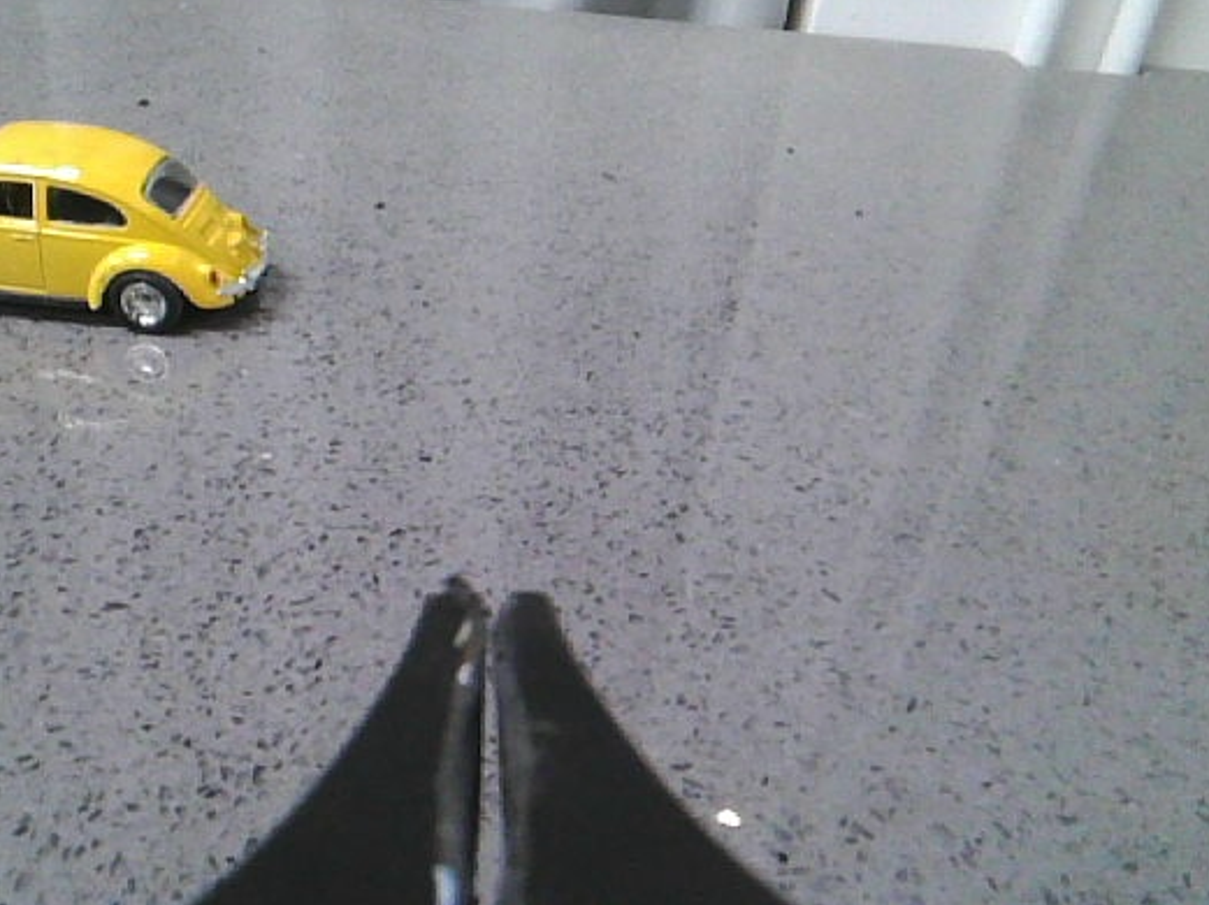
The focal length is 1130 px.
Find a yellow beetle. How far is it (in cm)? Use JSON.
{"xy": [59, 212], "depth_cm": 28.0}
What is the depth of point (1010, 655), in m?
0.218
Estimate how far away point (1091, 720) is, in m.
0.205
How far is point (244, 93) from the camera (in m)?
0.456
